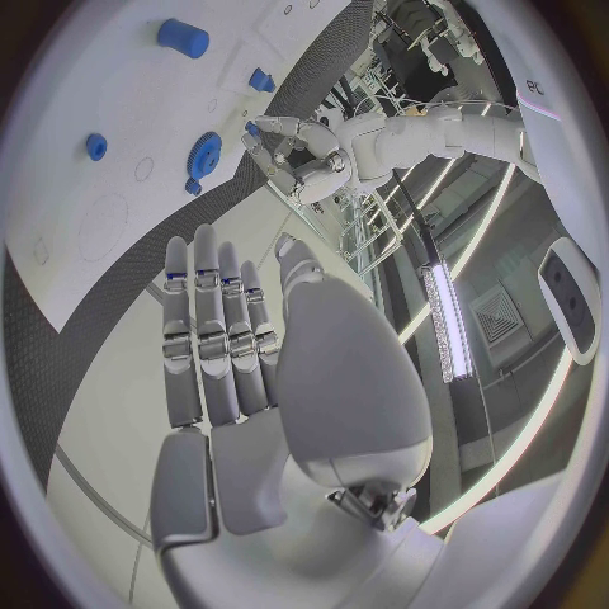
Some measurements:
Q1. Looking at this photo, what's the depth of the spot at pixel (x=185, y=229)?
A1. 301 mm

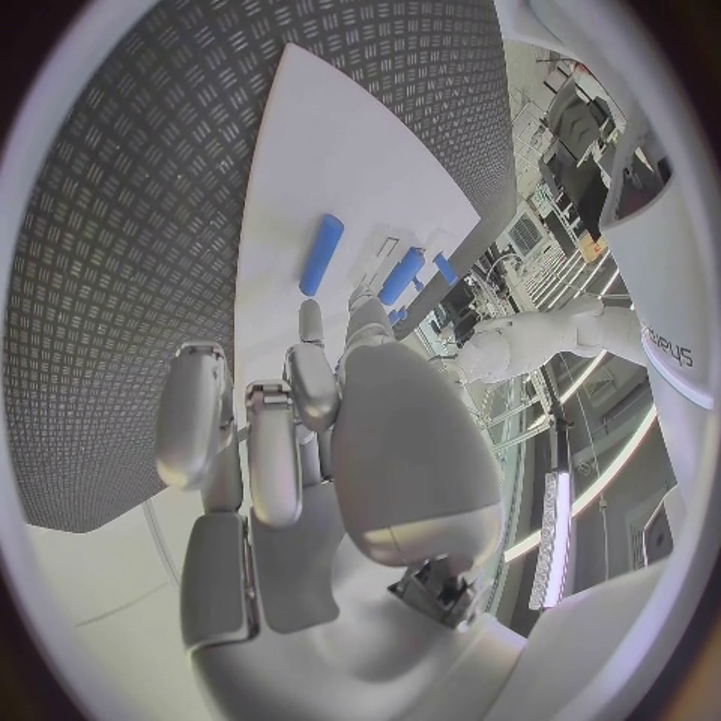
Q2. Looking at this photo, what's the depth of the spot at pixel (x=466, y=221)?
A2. 268 mm

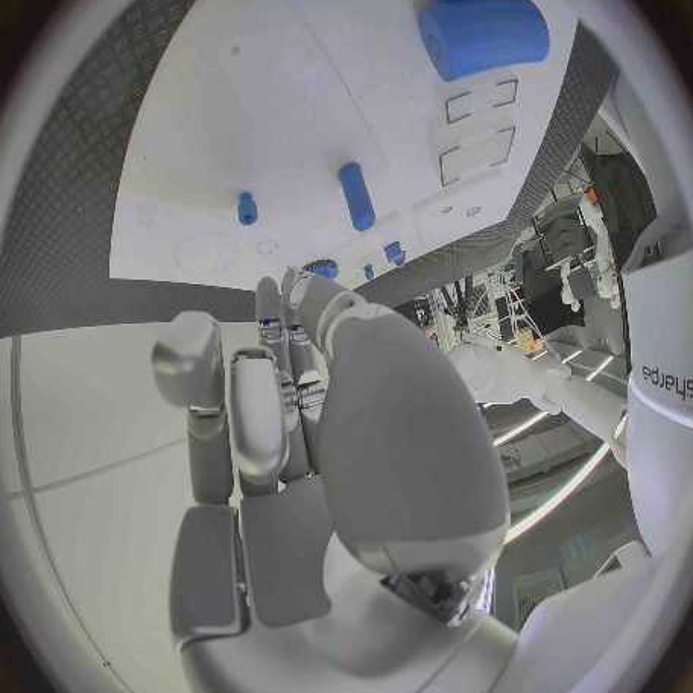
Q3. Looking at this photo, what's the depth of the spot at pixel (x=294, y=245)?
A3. 217 mm

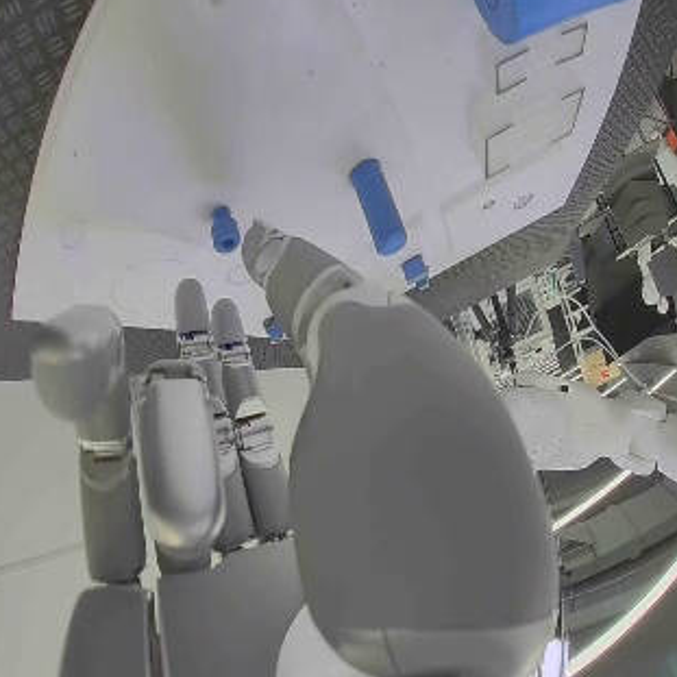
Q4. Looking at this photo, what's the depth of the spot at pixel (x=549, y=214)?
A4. 321 mm

